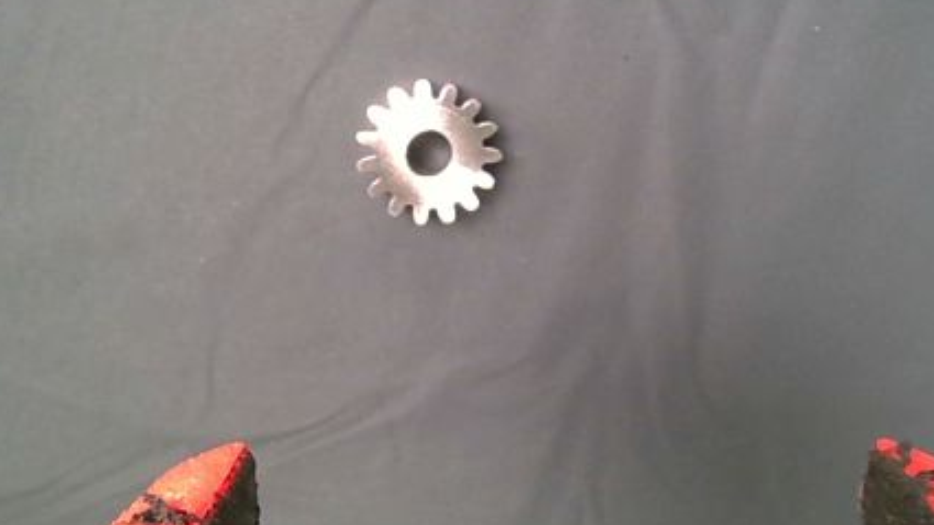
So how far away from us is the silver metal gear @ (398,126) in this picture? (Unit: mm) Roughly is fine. 298 mm
